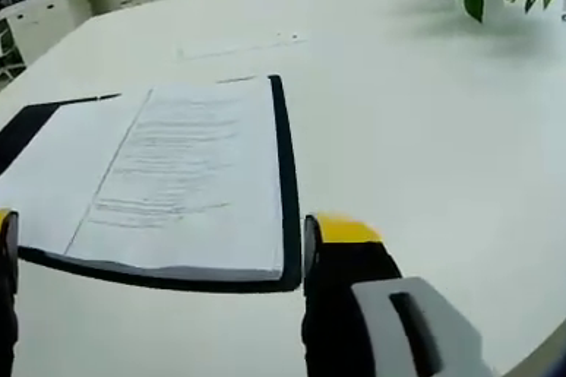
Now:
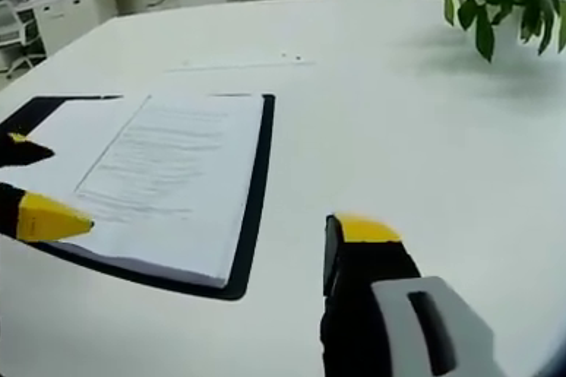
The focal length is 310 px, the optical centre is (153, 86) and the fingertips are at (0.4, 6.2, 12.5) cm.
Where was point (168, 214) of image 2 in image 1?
[202, 211]
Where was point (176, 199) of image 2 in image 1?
[206, 194]
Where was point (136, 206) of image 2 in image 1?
[165, 208]
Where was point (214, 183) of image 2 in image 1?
[241, 172]
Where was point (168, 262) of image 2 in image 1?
[215, 262]
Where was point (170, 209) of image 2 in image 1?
[202, 206]
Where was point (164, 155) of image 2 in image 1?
[181, 150]
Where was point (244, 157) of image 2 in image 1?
[266, 141]
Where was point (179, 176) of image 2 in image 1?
[202, 170]
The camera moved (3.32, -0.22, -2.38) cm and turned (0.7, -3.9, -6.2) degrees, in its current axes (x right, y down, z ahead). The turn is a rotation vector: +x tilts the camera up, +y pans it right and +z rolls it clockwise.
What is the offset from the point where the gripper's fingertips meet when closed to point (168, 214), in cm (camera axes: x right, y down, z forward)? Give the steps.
Same point in image 1: (202, 211)
Lens distortion: small
With the camera's turn undone = (202, 211) rotated by (-0.7, 3.9, 6.2) degrees = (210, 223)
Shift in x = 210 − 168 = 42 px
Pixels from centre = 210 − 153 = 57 px
Depth = (focal length × move right − pixels from centre × move ahead) / shift = (310 × 3.32 − 57 × (-2.38)) / 42 = (1029.2 − (-135.66)) / 42 = 1164.86 / 42 = 27.7 cm
Right of the camera ≈ 1.4 cm
Down from the camera ≈ 12.1 cm
From the fingertips = (right, down, depth) − fingertips = (1.4, 12.1, 27.7) − (0.4, 6.2, 12.5) = (1.0, 5.9, 15.2) cm
Between the fingers? no
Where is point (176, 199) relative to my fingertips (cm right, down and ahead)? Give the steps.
Same point in image 1: (206, 194)
Lens distortion: small
With the camera's turn undone = (206, 194) rotated by (-0.7, 3.9, 6.2) degrees = (216, 206)
Shift in x = 216 − 176 = 40 px
Pixels from centre = 216 − 153 = 63 px
Depth = (focal length × move right − pixels from centre × move ahead) / shift = (310 × 3.32 − 63 × (-2.38)) / 40 = (1029.2 − (-149.94)) / 40 = 1179.14 / 40 = 29.5 cm
Right of the camera ≈ 2.2 cm
Down from the camera ≈ 11.3 cm
From the fingertips = (right, down, depth) − fingertips = (2.2, 11.3, 29.5) − (0.4, 6.2, 12.5) = (1.8, 5.1, 17.0) cm
Between the fingers? no
